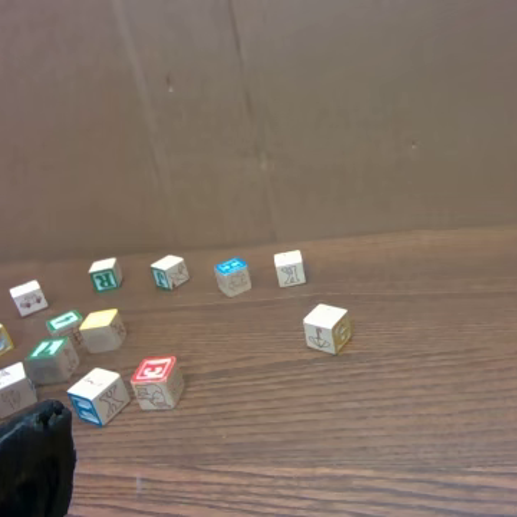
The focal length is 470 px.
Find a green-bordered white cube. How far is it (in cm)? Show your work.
Location: (50, 364)
Edge pixels: (44, 339), (58, 383)
Apparent size = sqrt((58 - 44)**2 + (383 - 339)**2) = 46 px
Actual size ~ 4.3 cm
Distance = focal length * actual size / apparent size = 470 * 4.3 / 46 = 43.9 cm
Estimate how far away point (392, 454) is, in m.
0.302
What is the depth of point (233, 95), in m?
0.573
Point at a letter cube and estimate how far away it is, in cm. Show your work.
Location: (98, 395)
Edge pixels: (84, 378), (114, 415)
Apparent size = sqrt((114 - 84)**2 + (415 - 378)**2) = 48 px
Actual size ~ 3.8 cm
Distance = focal length * actual size / apparent size = 470 * 3.8 / 48 = 37.2 cm
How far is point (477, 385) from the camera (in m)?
0.346
